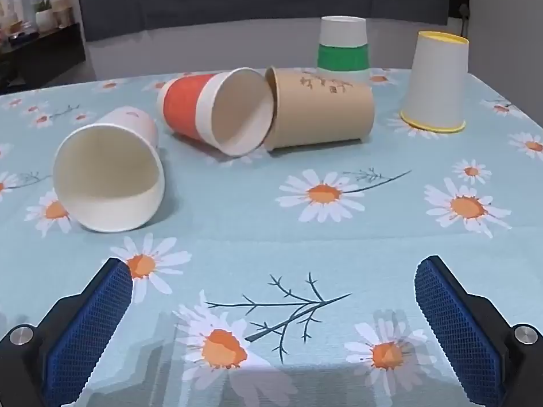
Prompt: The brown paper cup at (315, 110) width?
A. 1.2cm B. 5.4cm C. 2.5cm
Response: B.

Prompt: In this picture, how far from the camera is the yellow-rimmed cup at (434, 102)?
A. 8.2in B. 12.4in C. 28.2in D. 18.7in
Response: B.

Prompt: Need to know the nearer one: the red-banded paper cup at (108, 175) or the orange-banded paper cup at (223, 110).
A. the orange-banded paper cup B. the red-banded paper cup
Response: B.

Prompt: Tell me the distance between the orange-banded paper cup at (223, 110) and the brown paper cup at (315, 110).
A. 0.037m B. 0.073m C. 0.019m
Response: B.

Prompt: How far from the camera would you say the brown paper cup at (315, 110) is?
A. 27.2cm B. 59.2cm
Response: A.

